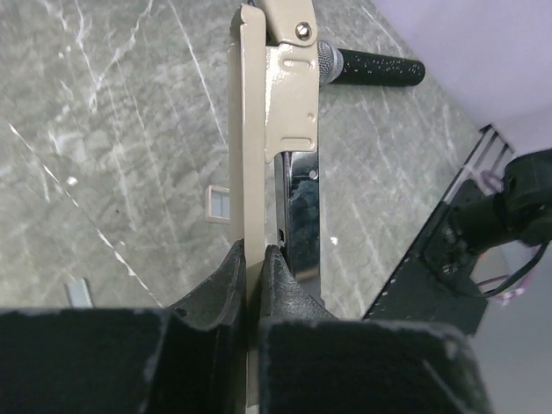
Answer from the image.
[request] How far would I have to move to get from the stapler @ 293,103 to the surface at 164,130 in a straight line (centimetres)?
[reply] 22.5
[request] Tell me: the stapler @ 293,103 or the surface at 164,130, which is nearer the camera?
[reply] stapler @ 293,103
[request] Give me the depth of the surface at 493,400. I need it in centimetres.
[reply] 37.2
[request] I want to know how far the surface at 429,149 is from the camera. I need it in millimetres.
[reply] 512
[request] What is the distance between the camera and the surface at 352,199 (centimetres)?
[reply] 39.6
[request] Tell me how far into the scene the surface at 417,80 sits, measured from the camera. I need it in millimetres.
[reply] 529
